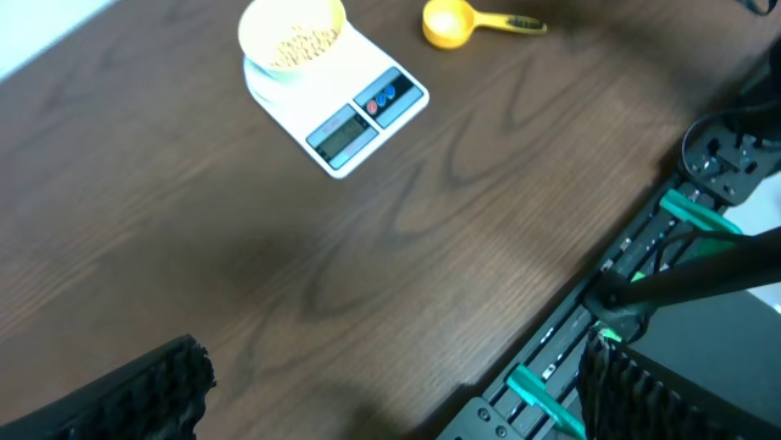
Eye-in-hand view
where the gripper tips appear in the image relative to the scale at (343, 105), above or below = Below
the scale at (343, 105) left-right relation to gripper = Left
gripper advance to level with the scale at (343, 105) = 41 cm
